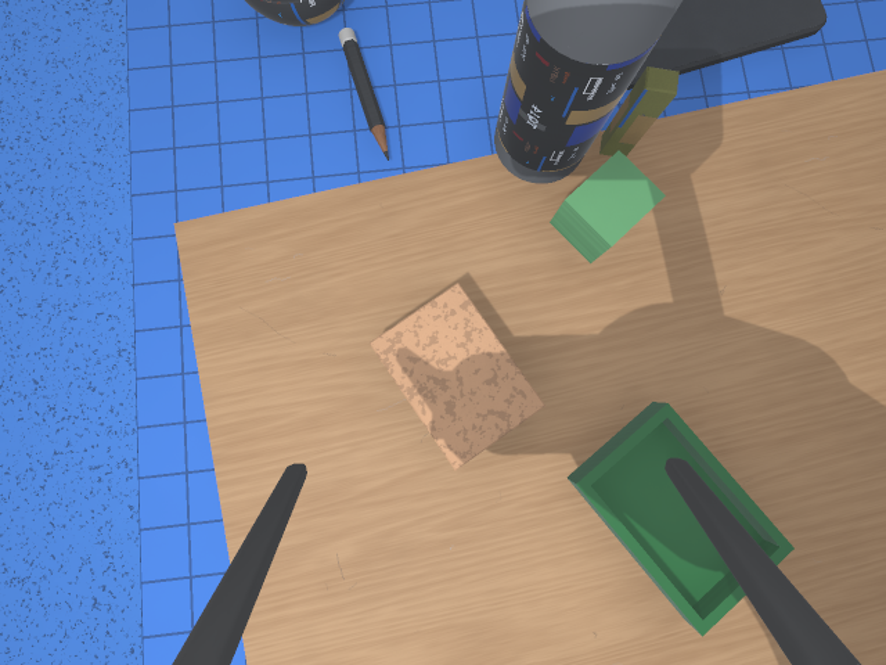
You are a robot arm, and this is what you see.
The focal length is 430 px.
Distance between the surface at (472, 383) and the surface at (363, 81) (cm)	19.4 cm
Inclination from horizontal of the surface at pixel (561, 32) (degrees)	90°
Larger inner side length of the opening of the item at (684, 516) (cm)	8.6 cm
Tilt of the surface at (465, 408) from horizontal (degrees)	0°
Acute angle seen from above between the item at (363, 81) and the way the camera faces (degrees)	23°
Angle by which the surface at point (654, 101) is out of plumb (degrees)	0°
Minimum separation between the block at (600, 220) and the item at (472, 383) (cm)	7.1 cm
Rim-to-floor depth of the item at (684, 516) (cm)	1.2 cm
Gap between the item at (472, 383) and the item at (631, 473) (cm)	4.2 cm
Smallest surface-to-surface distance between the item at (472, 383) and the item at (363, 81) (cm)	9.0 cm
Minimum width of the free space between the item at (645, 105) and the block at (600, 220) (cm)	1.5 cm
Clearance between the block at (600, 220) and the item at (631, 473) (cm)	8.8 cm
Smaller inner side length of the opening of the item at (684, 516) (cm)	5.5 cm
